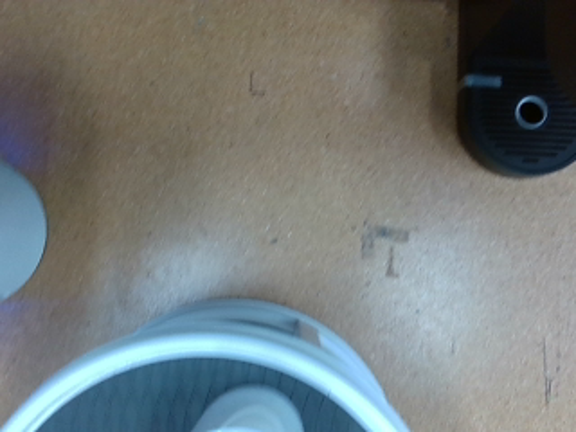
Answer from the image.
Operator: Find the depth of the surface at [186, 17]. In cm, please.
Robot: 53.9 cm
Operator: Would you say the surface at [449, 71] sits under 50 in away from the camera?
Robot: yes
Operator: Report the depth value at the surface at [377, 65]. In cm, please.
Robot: 53.5 cm
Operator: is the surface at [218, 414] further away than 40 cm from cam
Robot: no
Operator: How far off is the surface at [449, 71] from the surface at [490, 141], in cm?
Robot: 8.4 cm
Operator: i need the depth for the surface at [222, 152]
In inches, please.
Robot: 20.9 in
